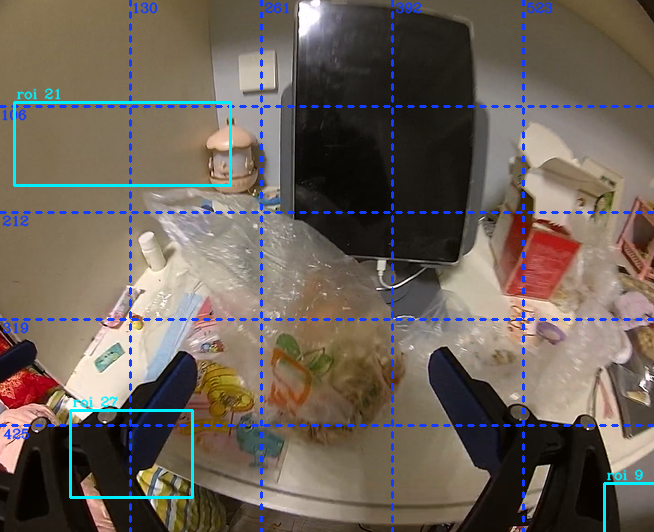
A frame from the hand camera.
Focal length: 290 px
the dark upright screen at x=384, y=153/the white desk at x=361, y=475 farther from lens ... The dark upright screen
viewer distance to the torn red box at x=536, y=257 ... 34.2 centimetres
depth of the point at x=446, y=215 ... 32.0 centimetres
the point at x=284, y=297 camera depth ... 19.9 centimetres
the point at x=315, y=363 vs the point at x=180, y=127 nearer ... The point at x=315, y=363
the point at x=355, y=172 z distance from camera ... 30.9 centimetres
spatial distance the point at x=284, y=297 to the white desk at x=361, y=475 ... 18.3 centimetres
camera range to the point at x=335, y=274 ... 22.5 centimetres
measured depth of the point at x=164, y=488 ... 40.9 centimetres
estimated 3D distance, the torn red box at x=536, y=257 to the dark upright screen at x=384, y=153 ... 27.6 centimetres
